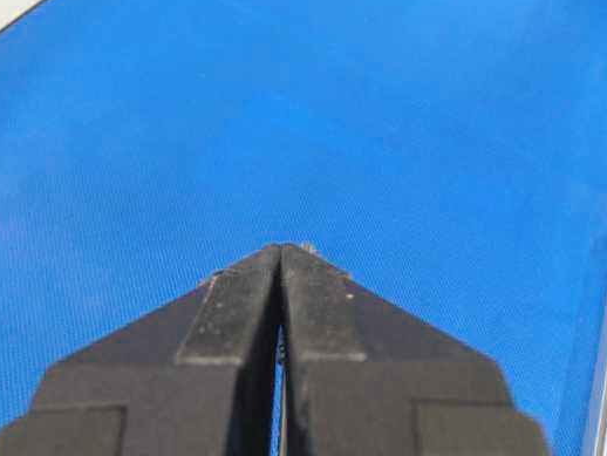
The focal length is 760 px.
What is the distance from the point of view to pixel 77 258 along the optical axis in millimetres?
282

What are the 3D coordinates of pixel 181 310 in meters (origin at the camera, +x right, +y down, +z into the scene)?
(-0.017, 0.012, 0.107)

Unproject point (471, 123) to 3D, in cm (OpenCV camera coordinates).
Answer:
(8.2, -5.1, 37.6)

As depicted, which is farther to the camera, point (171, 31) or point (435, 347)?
point (171, 31)

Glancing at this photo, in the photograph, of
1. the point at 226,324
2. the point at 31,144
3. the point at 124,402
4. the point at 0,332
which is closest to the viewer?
the point at 124,402

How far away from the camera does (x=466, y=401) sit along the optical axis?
0.08m

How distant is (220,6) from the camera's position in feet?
1.29

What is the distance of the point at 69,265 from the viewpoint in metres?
0.28

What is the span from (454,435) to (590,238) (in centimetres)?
29.7

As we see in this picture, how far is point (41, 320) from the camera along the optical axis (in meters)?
0.26

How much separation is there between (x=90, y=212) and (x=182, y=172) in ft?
0.14

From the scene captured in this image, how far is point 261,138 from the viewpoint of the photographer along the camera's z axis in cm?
34.1

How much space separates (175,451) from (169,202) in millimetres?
245

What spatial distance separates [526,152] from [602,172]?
38 millimetres

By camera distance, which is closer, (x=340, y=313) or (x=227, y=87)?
(x=340, y=313)

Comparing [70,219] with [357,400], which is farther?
[70,219]

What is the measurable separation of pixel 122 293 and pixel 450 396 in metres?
0.21

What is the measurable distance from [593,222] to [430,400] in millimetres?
301

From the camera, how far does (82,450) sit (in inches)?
2.66

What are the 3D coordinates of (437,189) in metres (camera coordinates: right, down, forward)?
(0.060, -0.017, 0.344)

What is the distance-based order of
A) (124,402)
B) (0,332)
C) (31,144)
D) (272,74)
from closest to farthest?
1. (124,402)
2. (0,332)
3. (31,144)
4. (272,74)

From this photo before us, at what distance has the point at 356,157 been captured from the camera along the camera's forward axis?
0.35 metres

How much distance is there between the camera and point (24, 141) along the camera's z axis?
31.2cm
